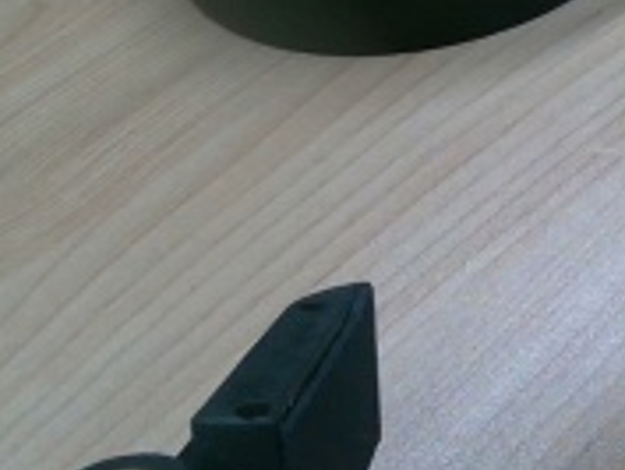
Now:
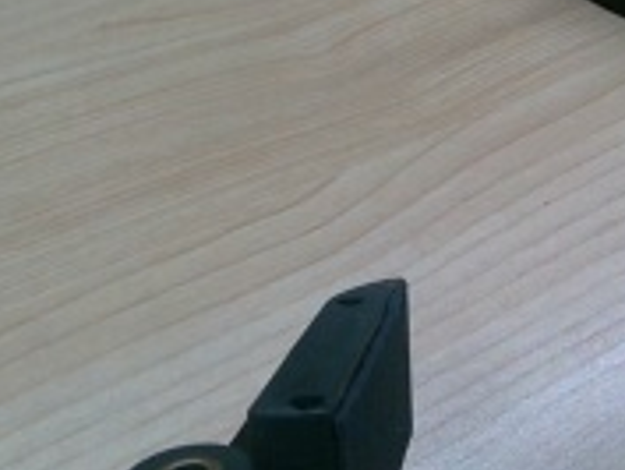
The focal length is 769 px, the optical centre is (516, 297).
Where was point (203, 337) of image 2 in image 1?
out of view
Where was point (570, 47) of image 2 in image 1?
[222, 96]
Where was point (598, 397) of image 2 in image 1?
out of view
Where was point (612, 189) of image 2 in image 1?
[266, 252]
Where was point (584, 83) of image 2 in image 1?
[236, 134]
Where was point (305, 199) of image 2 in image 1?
out of view
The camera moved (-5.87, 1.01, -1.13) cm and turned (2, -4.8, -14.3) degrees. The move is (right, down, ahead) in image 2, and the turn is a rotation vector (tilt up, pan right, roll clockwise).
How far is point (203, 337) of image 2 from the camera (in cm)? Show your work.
Same point in image 1: out of view, so can't triangulate
Depth ≈ 15.6 cm
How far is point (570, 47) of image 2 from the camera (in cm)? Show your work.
Same point in image 1: (222, 96)
Lens distortion: small
With the camera's turn undone = (222, 96) rotated by (-2, 4.8, 14.3) degrees = (348, 73)
Parallax in x = 348 - 570 = -222 px
Pixels from centre = 348 - 516 = -168 px
Depth = (focal length × move right - pixels from centre × move ahead) / parallax = (769 × (-5.87) - (-168) × (-1.13)) / (-222) = (-4514.03 - 189.84) / (-222) = -4703.87 / (-222) = 21.2 cm
